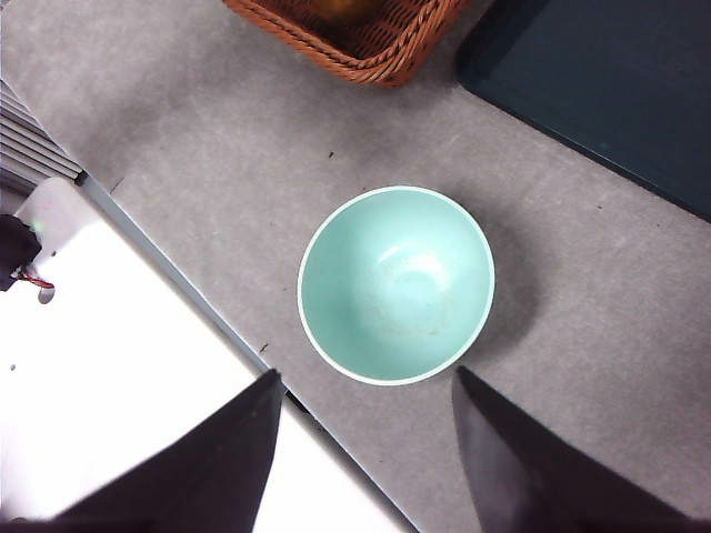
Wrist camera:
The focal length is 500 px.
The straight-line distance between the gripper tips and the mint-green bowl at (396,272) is 23 centimetres.
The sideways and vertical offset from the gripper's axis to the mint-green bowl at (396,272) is 2 centimetres to the right and 6 centimetres down.
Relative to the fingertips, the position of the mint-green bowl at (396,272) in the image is higher.
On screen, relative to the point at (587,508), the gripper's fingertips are higher.
